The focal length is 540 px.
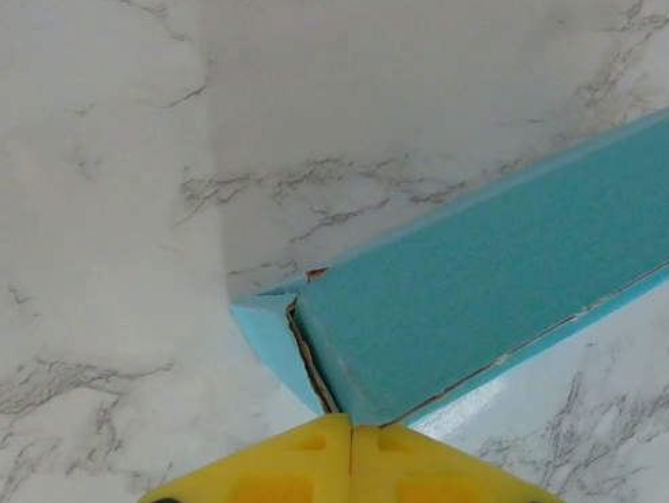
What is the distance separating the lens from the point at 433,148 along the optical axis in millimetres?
243

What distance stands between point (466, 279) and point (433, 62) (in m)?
0.178

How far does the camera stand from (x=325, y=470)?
7.0 cm

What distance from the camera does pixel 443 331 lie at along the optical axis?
0.294 ft

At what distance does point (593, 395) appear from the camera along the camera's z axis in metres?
0.257

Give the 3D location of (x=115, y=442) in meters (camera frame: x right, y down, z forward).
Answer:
(-0.082, 0.071, 0.196)

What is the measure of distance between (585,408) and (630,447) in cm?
3.6

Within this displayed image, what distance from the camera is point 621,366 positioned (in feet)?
0.865

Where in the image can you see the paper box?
[539, 275]

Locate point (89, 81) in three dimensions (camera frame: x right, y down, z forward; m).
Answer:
(-0.092, -0.064, 0.205)

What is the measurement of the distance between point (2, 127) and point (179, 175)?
63 millimetres

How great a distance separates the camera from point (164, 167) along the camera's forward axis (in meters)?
0.210

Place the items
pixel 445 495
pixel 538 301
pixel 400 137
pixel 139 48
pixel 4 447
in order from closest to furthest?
1. pixel 445 495
2. pixel 538 301
3. pixel 4 447
4. pixel 139 48
5. pixel 400 137

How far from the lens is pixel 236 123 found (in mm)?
219

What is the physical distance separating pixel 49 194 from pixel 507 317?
0.174 m

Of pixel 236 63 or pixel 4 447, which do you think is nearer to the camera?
pixel 4 447

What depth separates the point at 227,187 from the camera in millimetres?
216

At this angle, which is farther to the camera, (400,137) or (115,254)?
(400,137)
